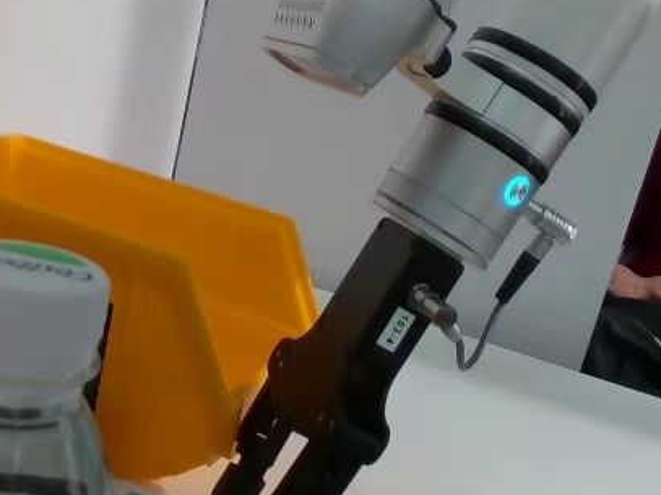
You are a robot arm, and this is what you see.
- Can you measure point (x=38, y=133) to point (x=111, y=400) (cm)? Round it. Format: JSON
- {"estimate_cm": 29}
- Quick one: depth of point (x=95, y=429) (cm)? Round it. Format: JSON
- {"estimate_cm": 20}
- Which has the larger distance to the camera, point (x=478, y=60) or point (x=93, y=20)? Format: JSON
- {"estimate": "point (x=93, y=20)"}
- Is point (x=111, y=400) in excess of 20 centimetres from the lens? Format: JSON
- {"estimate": true}
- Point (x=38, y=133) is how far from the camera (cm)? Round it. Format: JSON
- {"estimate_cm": 69}
